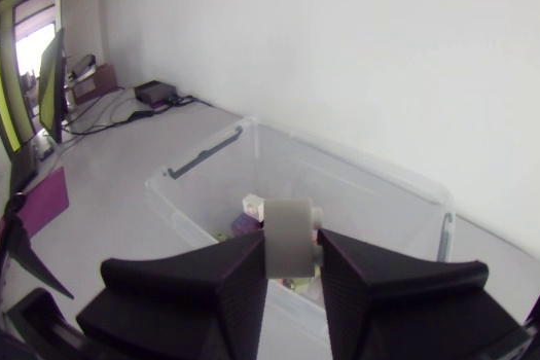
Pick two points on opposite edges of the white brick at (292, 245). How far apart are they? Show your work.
Actual span: about 3.4 cm
Opposite edges: (292, 199), (292, 277)
Span in pixels = 277 - 199 = 78 px
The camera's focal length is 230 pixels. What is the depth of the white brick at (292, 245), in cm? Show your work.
Distance from the camera = focal length * actual span / span in pixels = 230 * 3.4 / 78 = 10.0 cm
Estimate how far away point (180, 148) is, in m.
0.558
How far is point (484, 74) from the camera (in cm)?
28.3
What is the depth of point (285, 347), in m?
0.235
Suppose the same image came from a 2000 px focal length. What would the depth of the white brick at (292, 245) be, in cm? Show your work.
Distance from the camera = focal length * actual span / span in pixels = 2000 * 3.4 / 78 = 87.2 cm
